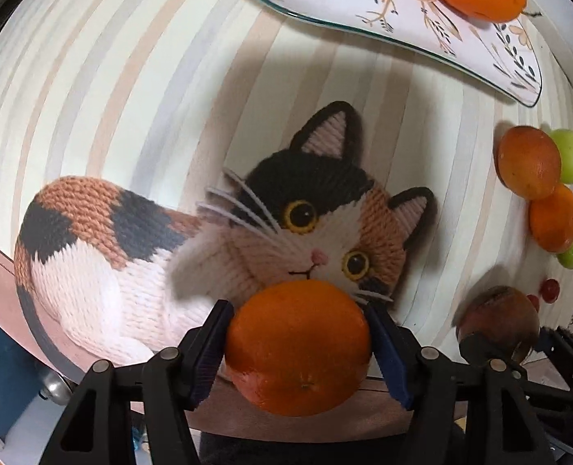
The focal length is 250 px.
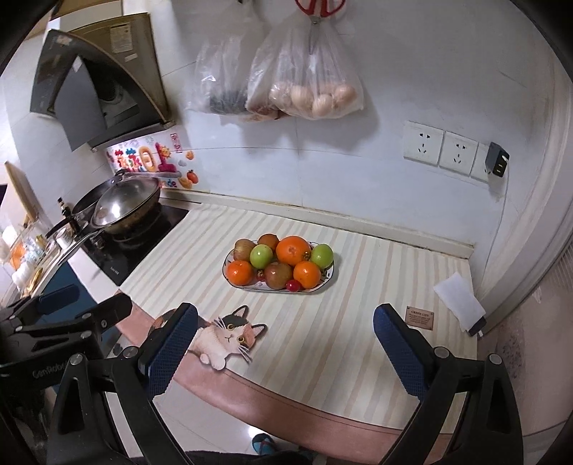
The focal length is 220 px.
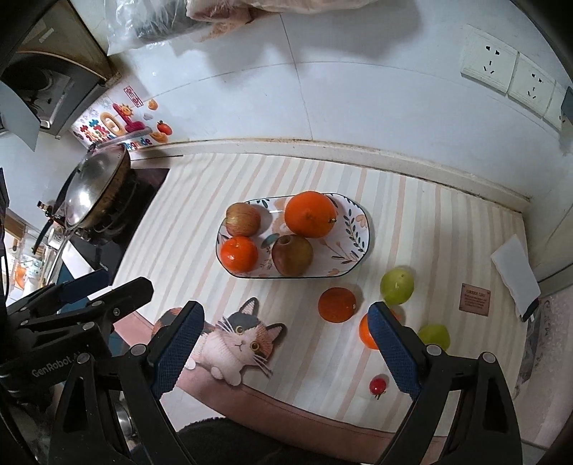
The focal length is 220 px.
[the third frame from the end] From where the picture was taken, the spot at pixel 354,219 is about 12 cm away.
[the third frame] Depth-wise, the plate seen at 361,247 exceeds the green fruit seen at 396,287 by 7 cm.
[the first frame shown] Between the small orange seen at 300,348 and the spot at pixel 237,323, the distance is 3 cm.
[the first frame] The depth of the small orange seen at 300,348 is 8 cm.
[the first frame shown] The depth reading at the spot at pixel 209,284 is 12 cm.
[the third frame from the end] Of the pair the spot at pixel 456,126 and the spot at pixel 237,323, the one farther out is the spot at pixel 456,126.
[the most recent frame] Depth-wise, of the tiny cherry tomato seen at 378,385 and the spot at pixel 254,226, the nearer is the tiny cherry tomato seen at 378,385.
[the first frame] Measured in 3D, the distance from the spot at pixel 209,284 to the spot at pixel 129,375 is 6 cm.
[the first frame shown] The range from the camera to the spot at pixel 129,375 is 6 cm.
